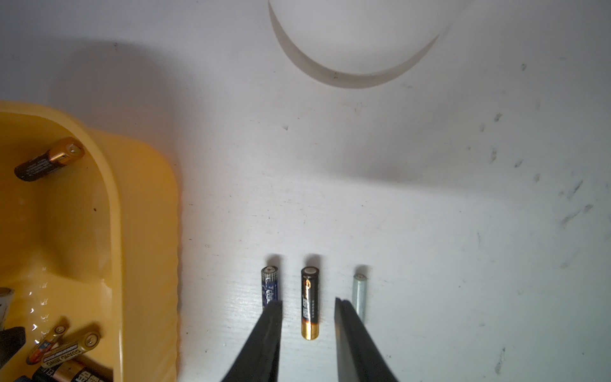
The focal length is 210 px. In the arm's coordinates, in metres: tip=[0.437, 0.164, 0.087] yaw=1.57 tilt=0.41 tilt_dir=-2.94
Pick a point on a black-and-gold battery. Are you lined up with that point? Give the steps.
Black-and-gold battery: pixel (310, 271)
Going straight down, the gripper lands at: (314, 252)
Offset right in the image: about -0.002 m
Offset up in the image: about -0.012 m
Image right, in the arm's axes = (cos(yaw), sin(yaw)) = (cos(1.57), sin(1.57)) = (0.001, 1.000)
Image up, in the arm's axes = (-sin(yaw), cos(yaw)) = (-1.000, 0.001)
Move = offset right * image right + offset up * image up = -0.002 * (0.001, 1.000) + (-0.012) * (-1.000, 0.001) = (0.012, -0.002) m
Goal = tip + move = (0.437, 0.164) + (0.012, -0.002) = (0.449, 0.162) m
Length of the move = sqrt(0.012^2 + (-0.002)^2) = 0.012 m
Lined up (within 0.02 m)? 0.012 < 0.02, so yes
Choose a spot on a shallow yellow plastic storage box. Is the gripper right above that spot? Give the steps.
Shallow yellow plastic storage box: pixel (90, 222)
Going straight down, the gripper lands at: (314, 252)
Offset right in the image: about -0.190 m
Offset up in the image: about 0.017 m
Image right, in the arm's axes = (cos(yaw), sin(yaw)) = (cos(1.57), sin(1.57)) = (0.001, 1.000)
Image up, in the arm's axes = (-sin(yaw), cos(yaw)) = (-1.000, 0.001)
Move = offset right * image right + offset up * image up = -0.190 * (0.001, 1.000) + 0.017 * (-1.000, 0.001) = (-0.017, -0.190) m
Goal = tip + move = (0.437, 0.164) + (-0.017, -0.190) = (0.420, -0.026) m
Length of the move = sqrt((-0.017)^2 + (-0.190)^2) = 0.191 m
Lined up (within 0.02 m)? 0.191 >= 0.02, so no
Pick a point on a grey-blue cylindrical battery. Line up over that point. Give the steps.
Grey-blue cylindrical battery: pixel (270, 271)
Going straight down, the gripper lands at: (314, 252)
Offset right in the image: about -0.033 m
Offset up in the image: about -0.013 m
Image right, in the arm's axes = (cos(yaw), sin(yaw)) = (cos(1.57), sin(1.57)) = (0.001, 1.000)
Image up, in the arm's axes = (-sin(yaw), cos(yaw)) = (-1.000, 0.001)
Move = offset right * image right + offset up * image up = -0.033 * (0.001, 1.000) + (-0.013) * (-1.000, 0.001) = (0.013, -0.033) m
Goal = tip + move = (0.437, 0.164) + (0.013, -0.033) = (0.450, 0.131) m
Length of the move = sqrt(0.013^2 + (-0.033)^2) = 0.035 m
Lined up already (within 0.02 m)? 0.035 >= 0.02, so no
